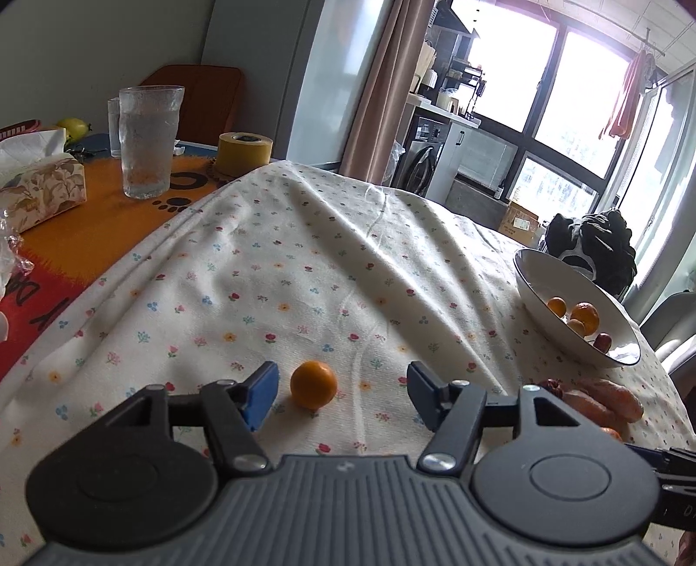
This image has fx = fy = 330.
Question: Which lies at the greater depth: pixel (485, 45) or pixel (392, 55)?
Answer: pixel (485, 45)

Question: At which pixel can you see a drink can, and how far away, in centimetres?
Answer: no drink can visible

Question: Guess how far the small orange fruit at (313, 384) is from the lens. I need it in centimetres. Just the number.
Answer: 16.0

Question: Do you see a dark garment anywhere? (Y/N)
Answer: Y

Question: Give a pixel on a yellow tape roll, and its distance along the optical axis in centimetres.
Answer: (244, 153), 39.5cm

